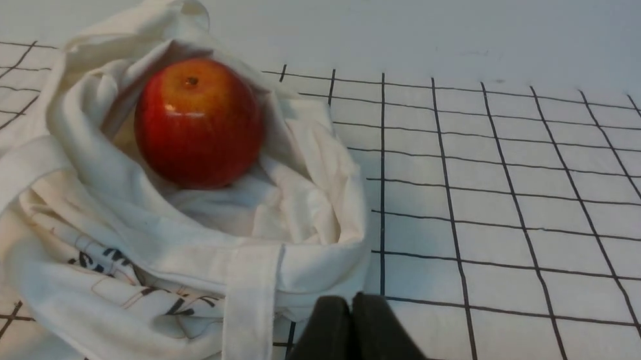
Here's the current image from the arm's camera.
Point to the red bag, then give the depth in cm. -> can't see any red bag
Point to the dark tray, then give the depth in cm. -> not in the image
